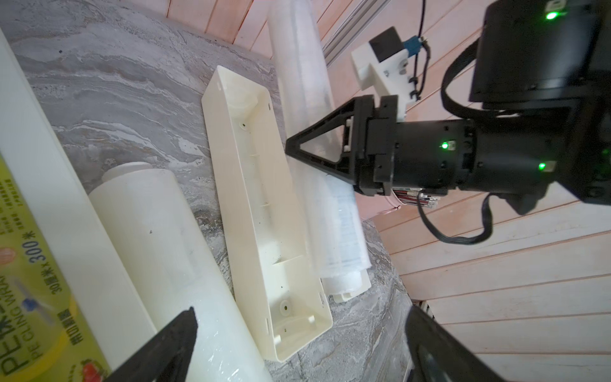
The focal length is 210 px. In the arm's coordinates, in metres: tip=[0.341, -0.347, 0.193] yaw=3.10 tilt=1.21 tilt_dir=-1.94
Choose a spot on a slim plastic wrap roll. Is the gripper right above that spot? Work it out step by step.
Slim plastic wrap roll: at (141, 206)
Going straight down, the gripper lands at: (179, 339)
Gap right in the picture ≈ -0.072 m
Gap up in the picture ≈ 0.075 m
Picture right, in the arm's axes = (cos(yaw), sin(yaw)) = (cos(3.10), sin(3.10)) = (-0.999, 0.042)
Picture up, in the arm's axes = (-sin(yaw), cos(yaw)) = (-0.042, -0.999)
Move = gap right * picture right + gap up * picture up = -0.072 * (-0.999, 0.042) + 0.075 * (-0.042, -0.999) = (0.069, -0.078) m
Goal = tip + move = (0.341, -0.347) + (0.069, -0.078) = (0.410, -0.425) m
Distance to move = sqrt(0.069^2 + (-0.078)^2) = 0.104 m
Lined up (within 0.02 m)? 0.104 >= 0.02, so no
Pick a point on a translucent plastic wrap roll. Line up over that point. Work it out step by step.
Translucent plastic wrap roll: at (338, 250)
Going straight down, the gripper lands at: (179, 339)
Gap right in the picture ≈ 0.075 m
Gap up in the picture ≈ 0.059 m
Picture right, in the arm's axes = (cos(yaw), sin(yaw)) = (cos(3.10), sin(3.10)) = (-0.999, 0.042)
Picture up, in the arm's axes = (-sin(yaw), cos(yaw)) = (-0.042, -0.999)
Move = gap right * picture right + gap up * picture up = 0.075 * (-0.999, 0.042) + 0.059 * (-0.042, -0.999) = (-0.077, -0.056) m
Goal = tip + move = (0.341, -0.347) + (-0.077, -0.056) = (0.264, -0.403) m
Distance to move = sqrt((-0.077)^2 + (-0.056)^2) = 0.095 m
Lined up before the move (within 0.02 m)? 0.095 >= 0.02, so no
